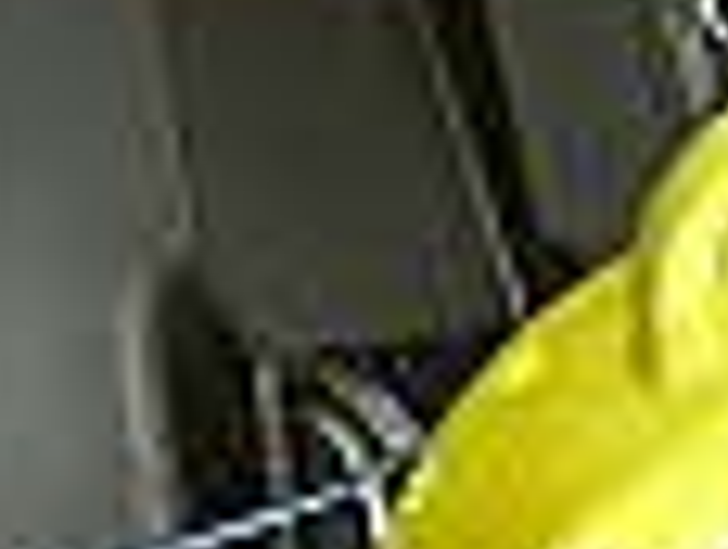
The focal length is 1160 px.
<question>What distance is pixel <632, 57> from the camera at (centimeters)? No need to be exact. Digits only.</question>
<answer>67</answer>
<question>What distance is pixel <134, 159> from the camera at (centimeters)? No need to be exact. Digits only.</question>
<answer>49</answer>
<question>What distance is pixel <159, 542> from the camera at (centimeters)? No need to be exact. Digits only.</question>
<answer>46</answer>
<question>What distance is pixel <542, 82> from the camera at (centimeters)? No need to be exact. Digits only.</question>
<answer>63</answer>
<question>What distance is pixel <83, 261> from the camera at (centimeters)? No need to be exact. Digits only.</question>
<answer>47</answer>
